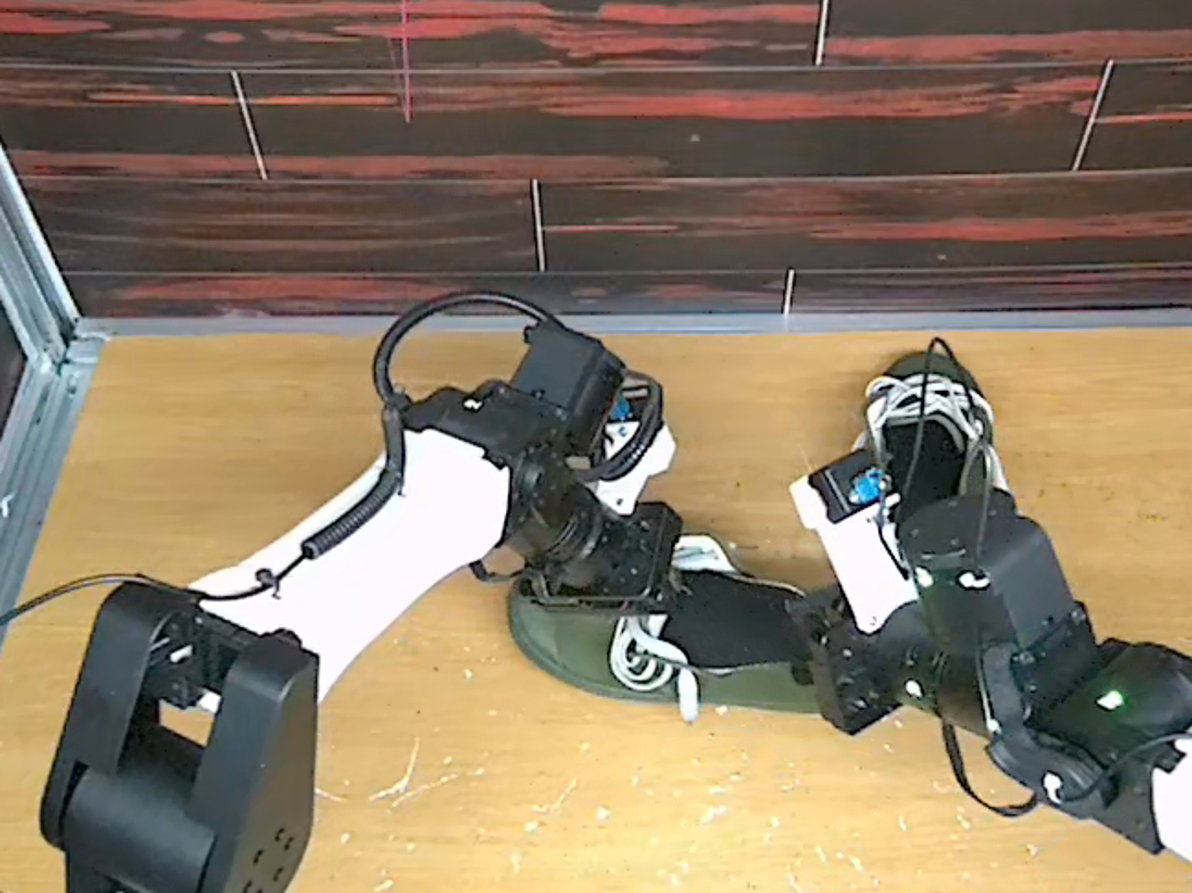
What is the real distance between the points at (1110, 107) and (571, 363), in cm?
55.6
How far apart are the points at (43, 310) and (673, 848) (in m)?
0.75
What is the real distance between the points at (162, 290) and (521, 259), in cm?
33.8
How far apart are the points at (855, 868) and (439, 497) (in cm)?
42.3
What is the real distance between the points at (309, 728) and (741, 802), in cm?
46.5
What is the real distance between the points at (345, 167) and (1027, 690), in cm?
73.2
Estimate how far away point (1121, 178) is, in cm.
113.4
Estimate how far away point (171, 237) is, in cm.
117.5
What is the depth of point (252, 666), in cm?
51.8
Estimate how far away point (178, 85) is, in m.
1.05
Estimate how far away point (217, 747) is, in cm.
51.7
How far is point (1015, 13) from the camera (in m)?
1.00
